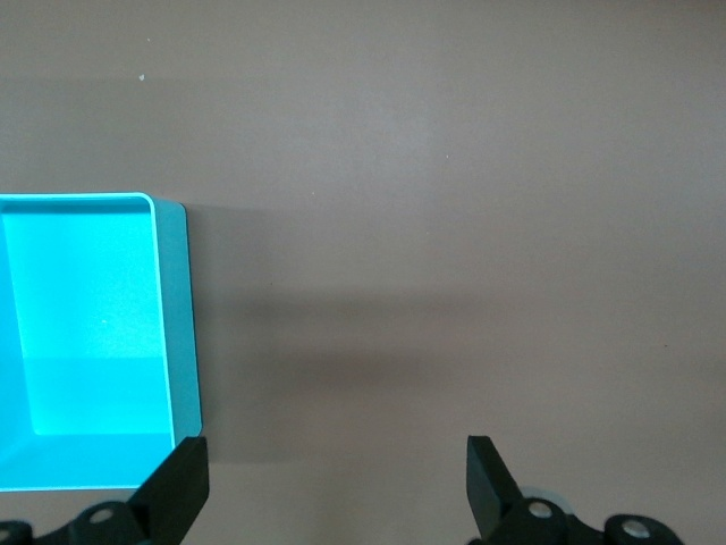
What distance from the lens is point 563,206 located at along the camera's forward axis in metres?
0.53

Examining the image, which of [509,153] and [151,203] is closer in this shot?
[151,203]

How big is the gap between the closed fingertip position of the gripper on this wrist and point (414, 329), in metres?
0.40

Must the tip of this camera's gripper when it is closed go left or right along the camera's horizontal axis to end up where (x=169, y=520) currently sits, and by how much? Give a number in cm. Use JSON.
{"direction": "left", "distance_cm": 4.5}

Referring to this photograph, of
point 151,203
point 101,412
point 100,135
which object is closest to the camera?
point 151,203

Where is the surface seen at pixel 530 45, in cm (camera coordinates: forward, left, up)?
(50.4, -18.9, 26.7)

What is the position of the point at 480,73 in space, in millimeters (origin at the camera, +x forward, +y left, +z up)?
(508, -132, 237)

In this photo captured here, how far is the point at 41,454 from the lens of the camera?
539mm

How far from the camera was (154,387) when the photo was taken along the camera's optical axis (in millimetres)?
569

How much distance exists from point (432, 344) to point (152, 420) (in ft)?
1.25

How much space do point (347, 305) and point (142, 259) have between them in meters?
0.26

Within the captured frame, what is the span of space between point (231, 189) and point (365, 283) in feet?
0.65

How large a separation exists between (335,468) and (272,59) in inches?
20.44

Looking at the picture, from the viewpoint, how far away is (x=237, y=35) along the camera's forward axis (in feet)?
1.64

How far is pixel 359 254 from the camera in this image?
1.778 ft

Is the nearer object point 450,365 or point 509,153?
point 509,153

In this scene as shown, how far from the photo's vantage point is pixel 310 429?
22.84 inches

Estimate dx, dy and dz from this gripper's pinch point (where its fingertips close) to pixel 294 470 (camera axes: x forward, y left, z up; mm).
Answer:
(426, 87, -198)

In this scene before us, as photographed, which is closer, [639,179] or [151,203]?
[151,203]

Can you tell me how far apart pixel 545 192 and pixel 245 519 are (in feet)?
1.92

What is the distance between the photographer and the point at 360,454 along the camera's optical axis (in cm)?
58.7

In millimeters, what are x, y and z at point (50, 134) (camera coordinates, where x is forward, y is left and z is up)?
(515, 374, 169)

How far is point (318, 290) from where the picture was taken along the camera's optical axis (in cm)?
54.9

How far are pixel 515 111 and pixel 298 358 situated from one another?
400mm

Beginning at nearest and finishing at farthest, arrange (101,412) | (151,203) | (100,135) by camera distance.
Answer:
(151,203), (100,135), (101,412)

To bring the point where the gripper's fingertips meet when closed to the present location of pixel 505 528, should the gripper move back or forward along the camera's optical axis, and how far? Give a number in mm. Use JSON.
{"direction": "back", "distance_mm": 66}

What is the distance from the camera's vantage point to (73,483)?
493 millimetres
